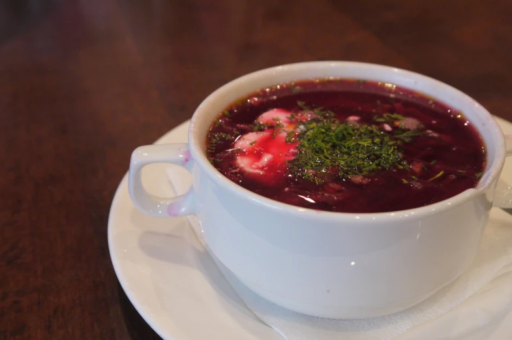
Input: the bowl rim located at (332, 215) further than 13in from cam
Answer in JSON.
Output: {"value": false}
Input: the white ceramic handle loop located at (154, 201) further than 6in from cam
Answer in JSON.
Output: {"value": true}
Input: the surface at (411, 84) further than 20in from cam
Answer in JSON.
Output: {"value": false}
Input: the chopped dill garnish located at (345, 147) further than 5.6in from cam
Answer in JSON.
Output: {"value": true}
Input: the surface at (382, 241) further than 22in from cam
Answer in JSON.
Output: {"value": false}
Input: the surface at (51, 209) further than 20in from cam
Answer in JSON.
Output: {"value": false}
